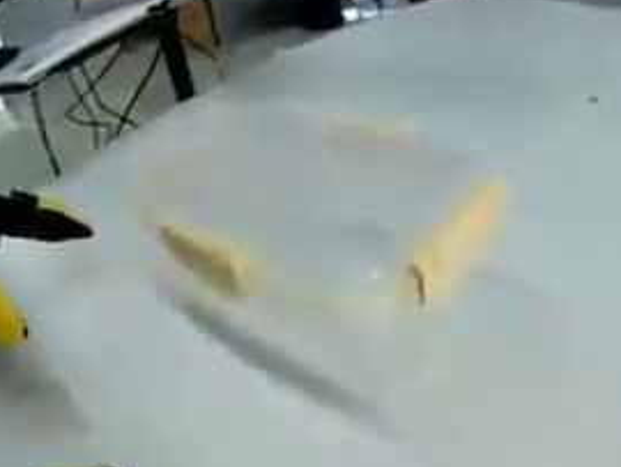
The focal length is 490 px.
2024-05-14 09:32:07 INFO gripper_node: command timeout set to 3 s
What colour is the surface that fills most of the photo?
It is a pale grey or white.
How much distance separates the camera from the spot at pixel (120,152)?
Approx. 55.8 centimetres.
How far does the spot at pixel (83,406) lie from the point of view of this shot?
Approx. 23.9 centimetres.
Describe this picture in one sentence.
A blurry view of a see-through object with yellowish parts on a pale tabletop, with black and yellow gripper tips at the left edge and another table in the background.
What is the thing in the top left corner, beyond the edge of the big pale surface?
A table with dark legs
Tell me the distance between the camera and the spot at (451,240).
Approx. 16.8 centimetres.
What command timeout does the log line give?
The command timeout is 3 s.
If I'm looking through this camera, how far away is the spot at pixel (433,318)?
Approx. 23.8 centimetres.
